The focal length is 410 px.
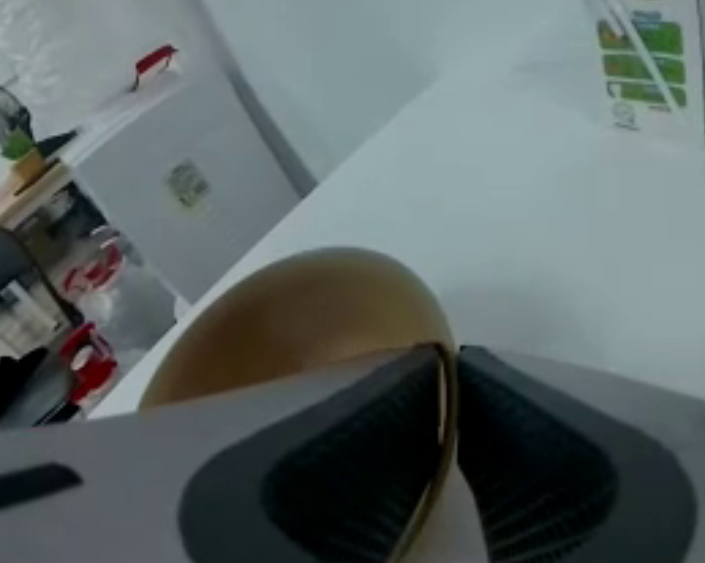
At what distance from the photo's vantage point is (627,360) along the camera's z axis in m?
0.125

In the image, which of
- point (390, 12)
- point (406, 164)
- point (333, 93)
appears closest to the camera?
point (406, 164)

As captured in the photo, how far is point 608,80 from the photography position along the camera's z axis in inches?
6.76

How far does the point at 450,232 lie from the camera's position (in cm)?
21.4

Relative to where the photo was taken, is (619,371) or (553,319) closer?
(619,371)

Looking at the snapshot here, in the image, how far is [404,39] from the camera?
1.181 feet

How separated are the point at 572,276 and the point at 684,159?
0.300 ft

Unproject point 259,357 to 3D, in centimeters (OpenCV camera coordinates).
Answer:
(-3.6, 3.0, 17.1)

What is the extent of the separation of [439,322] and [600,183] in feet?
0.418

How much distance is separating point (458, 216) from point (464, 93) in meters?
0.162

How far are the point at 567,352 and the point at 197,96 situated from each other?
66.4 cm

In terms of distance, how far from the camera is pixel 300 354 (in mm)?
168

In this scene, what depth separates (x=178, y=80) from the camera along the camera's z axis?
2.003ft

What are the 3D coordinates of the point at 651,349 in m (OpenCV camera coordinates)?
(0.100, 0.030, 0.122)

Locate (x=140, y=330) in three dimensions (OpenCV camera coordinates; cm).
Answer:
(-64.3, 16.9, 128.0)

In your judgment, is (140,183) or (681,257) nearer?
(681,257)

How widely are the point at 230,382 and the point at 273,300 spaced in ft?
0.124

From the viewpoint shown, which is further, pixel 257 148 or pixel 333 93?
pixel 257 148

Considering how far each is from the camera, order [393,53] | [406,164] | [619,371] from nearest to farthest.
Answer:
[619,371]
[406,164]
[393,53]

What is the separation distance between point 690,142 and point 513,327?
135mm

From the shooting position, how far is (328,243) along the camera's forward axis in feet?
0.848

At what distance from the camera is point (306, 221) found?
28.9 centimetres

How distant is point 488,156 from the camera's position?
0.790ft
